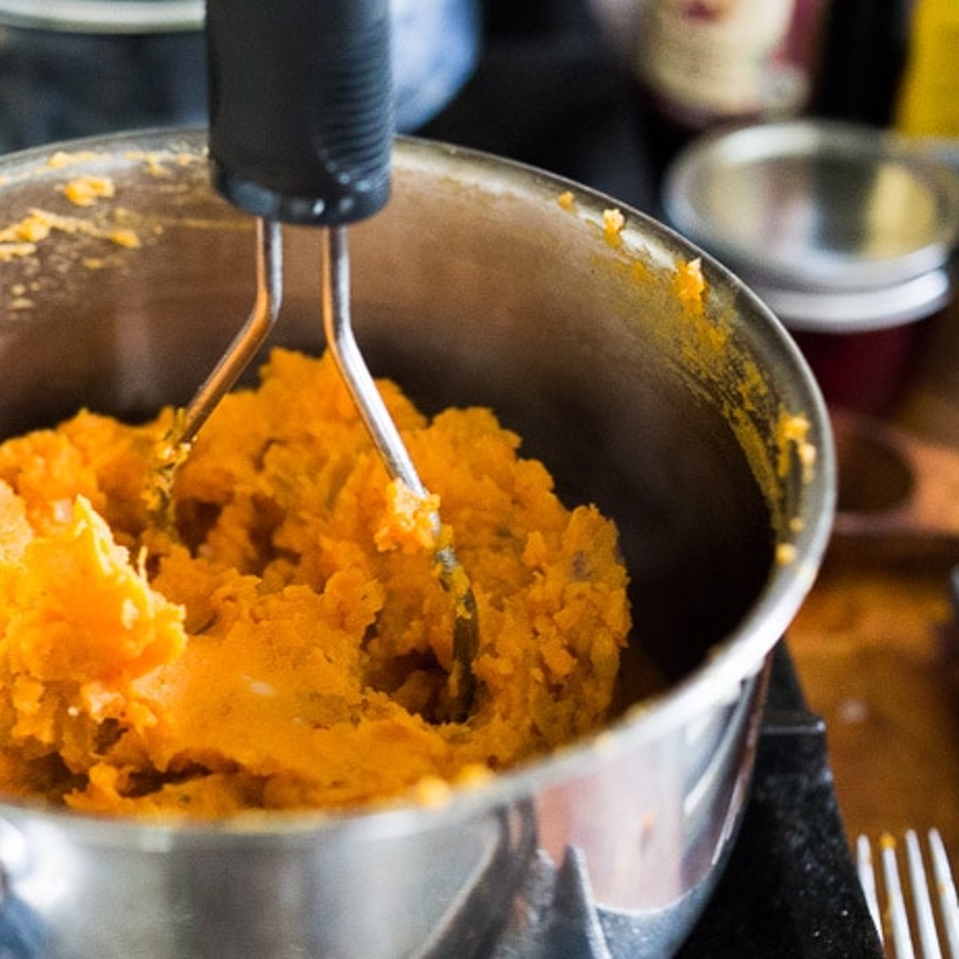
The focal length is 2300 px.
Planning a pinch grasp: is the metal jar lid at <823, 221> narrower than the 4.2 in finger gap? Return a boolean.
true
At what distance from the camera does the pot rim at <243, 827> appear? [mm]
314
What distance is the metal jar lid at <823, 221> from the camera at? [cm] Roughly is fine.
60
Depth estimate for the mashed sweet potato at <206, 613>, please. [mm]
421
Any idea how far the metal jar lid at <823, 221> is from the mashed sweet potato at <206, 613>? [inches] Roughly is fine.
10
